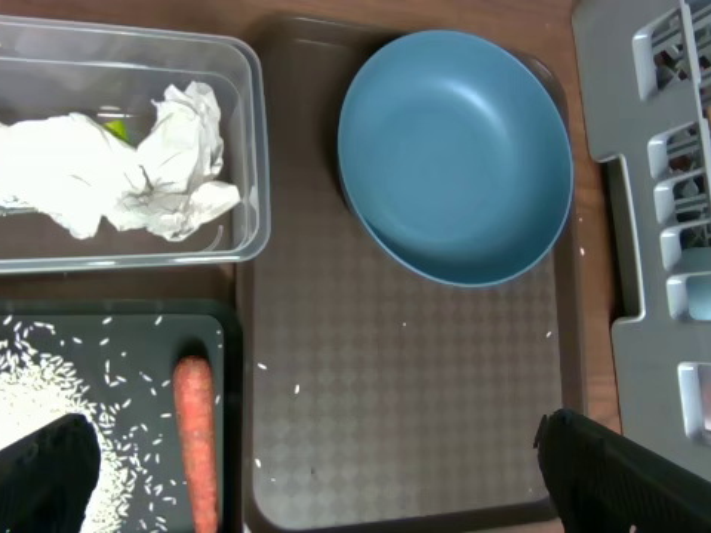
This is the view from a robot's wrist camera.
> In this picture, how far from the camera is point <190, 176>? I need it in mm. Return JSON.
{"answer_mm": 309}
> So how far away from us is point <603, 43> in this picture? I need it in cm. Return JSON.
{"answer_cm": 47}
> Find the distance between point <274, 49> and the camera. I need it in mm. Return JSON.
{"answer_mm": 387}
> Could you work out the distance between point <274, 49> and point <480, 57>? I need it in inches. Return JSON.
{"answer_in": 7}
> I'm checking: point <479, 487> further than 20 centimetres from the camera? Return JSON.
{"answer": true}
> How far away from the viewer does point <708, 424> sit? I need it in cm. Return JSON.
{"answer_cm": 40}
